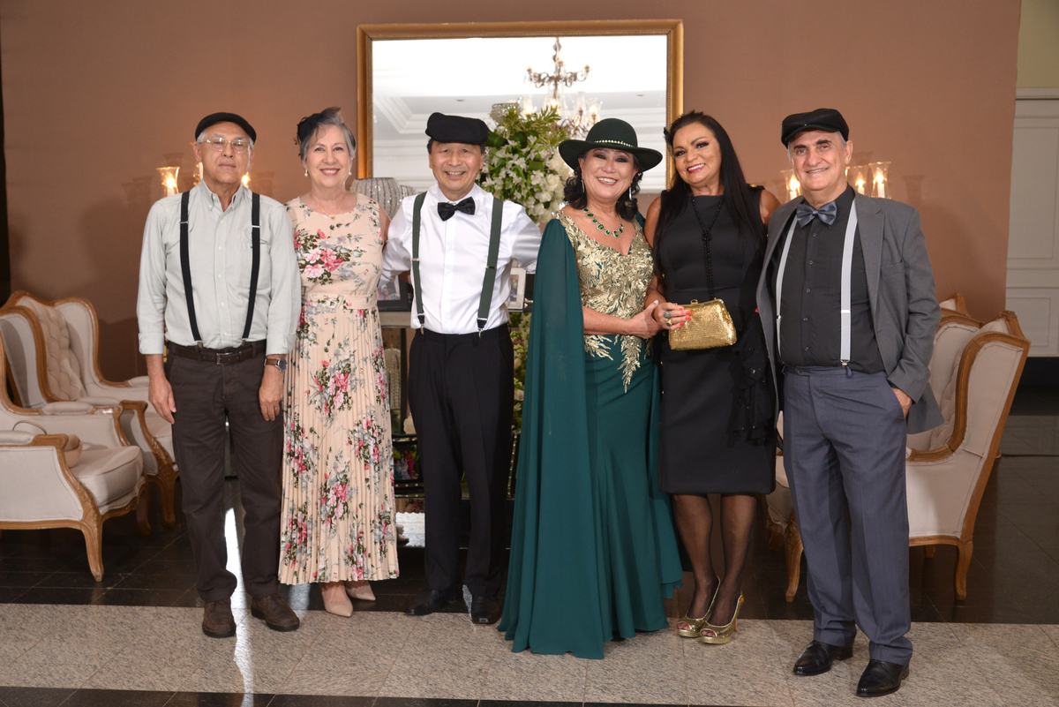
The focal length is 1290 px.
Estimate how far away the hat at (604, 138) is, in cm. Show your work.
Edges: (559, 152), (662, 154)
True size ≈ 32.3 cm
Size in pixels = sqrt((662 - 559)^2 + (154 - 152)^2) = 103 px
Depth = focal length * true size / size in pixels = 1290 * 32.3 / 103 = 404.5 cm
